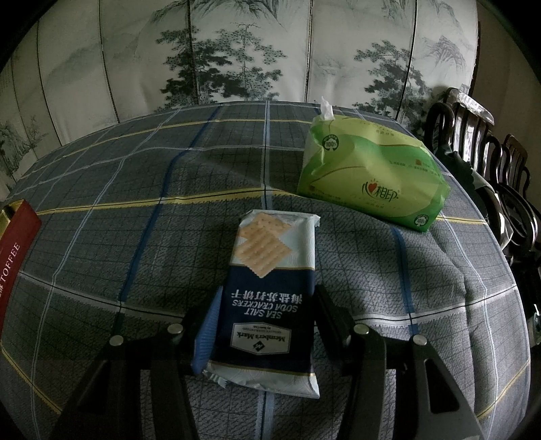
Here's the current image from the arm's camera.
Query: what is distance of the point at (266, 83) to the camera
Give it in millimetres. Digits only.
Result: 746
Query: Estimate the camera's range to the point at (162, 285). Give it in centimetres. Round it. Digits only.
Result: 13
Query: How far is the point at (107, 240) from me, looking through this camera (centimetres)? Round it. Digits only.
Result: 15
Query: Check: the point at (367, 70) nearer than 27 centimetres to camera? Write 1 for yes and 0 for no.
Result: 0
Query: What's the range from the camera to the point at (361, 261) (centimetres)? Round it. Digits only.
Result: 14
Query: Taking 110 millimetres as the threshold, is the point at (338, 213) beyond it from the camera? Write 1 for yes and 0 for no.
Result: 1
